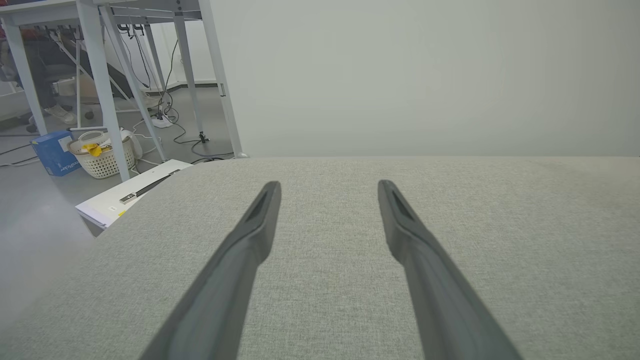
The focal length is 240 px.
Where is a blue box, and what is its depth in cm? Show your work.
Position in the image: (58, 160)
Endpoints: (49, 133), (64, 174)
Size in the image = √((64 - 49)² + (174 - 133)²) = 44 px
Real size ≈ 19.3 cm
Depth = focal length × real size / size in the image = 240 × 19.3 / 44 = 105.3 cm
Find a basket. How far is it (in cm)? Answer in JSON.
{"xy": [98, 165], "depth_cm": 101.1}
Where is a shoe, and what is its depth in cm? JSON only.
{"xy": [67, 116], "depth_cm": 168.0}
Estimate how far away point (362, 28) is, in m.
0.521
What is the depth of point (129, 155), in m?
1.103
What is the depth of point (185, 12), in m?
1.135
